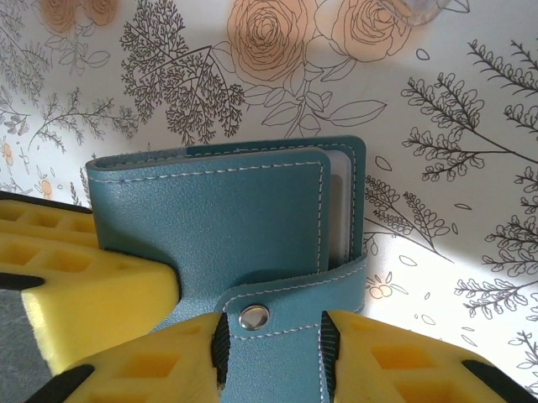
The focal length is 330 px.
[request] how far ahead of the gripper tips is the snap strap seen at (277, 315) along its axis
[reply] Approximately 0.9cm
